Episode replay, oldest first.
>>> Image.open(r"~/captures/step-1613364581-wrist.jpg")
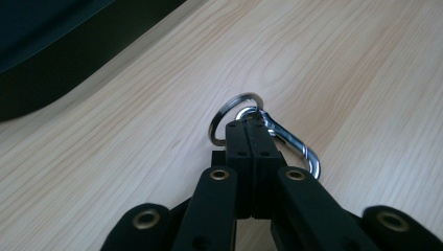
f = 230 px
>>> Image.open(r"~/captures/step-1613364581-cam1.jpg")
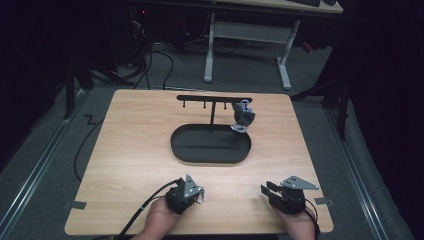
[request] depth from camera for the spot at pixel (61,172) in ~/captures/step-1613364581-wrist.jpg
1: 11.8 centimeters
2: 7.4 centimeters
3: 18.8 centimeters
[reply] 1: 11.8 centimeters
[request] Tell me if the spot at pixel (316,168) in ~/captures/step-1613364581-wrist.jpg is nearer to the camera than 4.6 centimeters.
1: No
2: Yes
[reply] 1: No
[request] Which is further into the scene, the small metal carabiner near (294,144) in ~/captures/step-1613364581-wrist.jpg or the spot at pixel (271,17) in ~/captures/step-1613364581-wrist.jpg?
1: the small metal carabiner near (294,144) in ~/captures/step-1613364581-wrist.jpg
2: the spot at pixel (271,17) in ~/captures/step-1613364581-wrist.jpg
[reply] 2: the spot at pixel (271,17) in ~/captures/step-1613364581-wrist.jpg
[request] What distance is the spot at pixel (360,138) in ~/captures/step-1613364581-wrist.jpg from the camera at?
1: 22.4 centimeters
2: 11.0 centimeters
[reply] 2: 11.0 centimeters
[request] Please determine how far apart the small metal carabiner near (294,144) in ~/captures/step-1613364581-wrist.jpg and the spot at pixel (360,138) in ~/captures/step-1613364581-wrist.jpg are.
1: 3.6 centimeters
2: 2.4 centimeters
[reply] 1: 3.6 centimeters
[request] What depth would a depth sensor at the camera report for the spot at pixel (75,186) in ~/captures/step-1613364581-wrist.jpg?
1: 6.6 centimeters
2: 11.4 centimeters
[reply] 2: 11.4 centimeters
